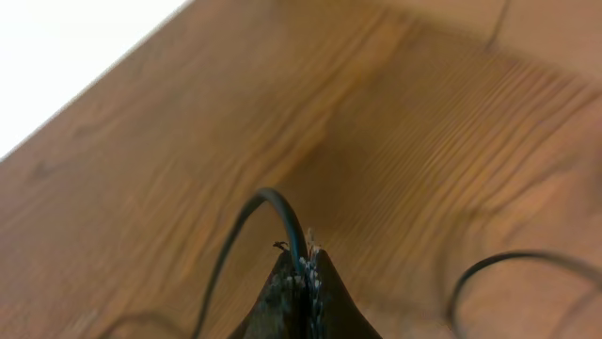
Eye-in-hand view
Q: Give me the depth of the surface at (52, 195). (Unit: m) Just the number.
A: 0.379
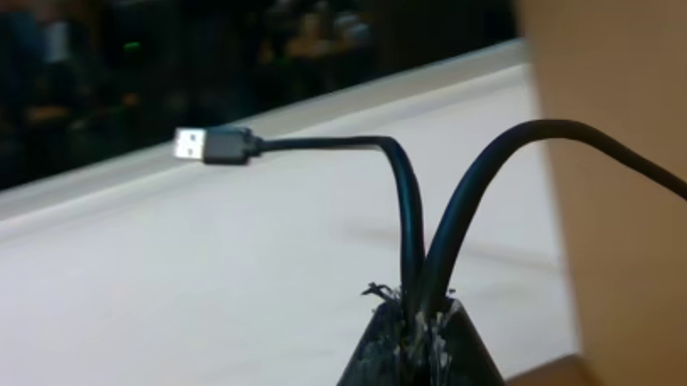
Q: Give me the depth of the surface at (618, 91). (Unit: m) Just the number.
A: 0.352
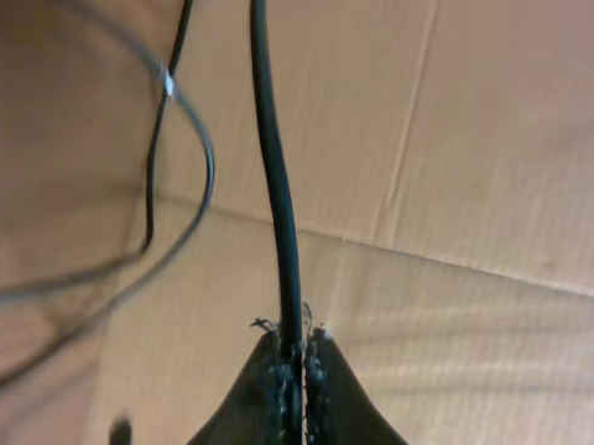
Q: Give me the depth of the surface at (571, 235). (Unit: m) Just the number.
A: 0.229
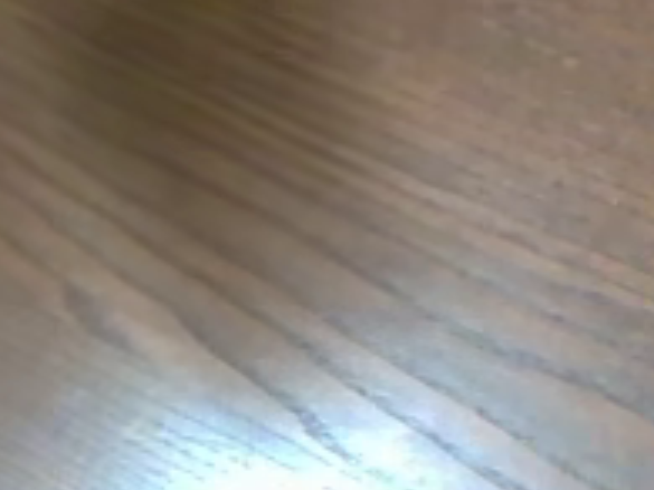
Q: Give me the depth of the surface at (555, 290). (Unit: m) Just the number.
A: 0.317
